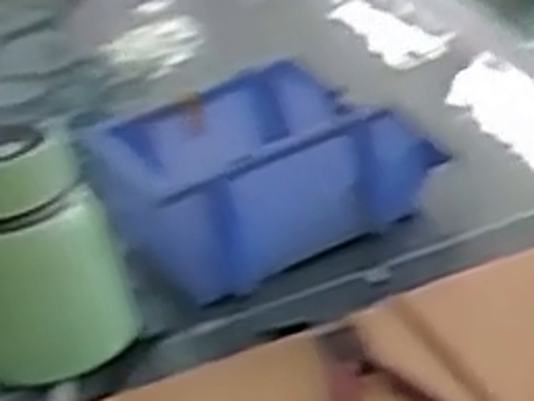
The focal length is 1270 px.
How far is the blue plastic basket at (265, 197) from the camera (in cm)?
72.5
